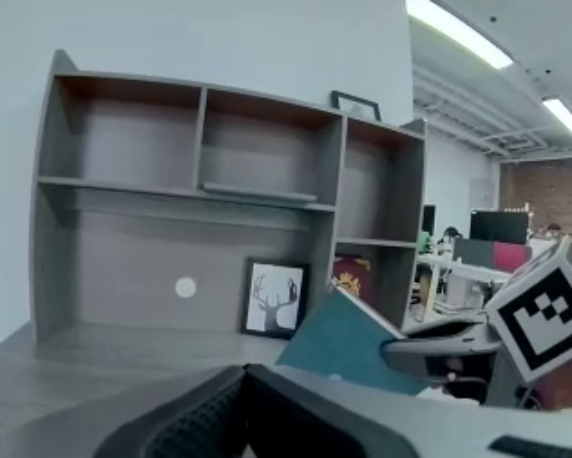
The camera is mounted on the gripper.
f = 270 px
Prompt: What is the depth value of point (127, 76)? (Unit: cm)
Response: 42.4 centimetres

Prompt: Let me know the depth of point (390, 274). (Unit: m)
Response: 0.767 metres

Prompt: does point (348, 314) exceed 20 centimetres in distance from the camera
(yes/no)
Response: yes

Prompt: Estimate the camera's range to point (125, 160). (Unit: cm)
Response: 54.8 centimetres

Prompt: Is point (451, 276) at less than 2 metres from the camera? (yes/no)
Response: no

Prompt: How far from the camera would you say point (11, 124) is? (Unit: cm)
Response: 43.7 centimetres

